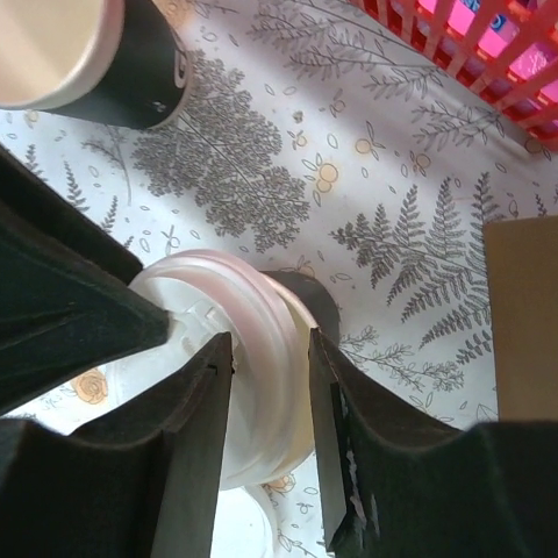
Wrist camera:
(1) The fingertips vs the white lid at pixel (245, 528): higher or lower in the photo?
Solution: In the photo, the fingertips appear higher than the white lid at pixel (245, 528).
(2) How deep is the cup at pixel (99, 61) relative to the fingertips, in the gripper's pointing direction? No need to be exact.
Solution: It's 0.10 m.
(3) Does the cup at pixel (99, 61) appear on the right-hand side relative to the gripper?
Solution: no
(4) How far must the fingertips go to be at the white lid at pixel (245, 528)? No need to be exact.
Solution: Around 0.20 m to the white lid at pixel (245, 528).
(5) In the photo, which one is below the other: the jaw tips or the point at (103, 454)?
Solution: In the photo, the point at (103, 454) is below the jaw tips.
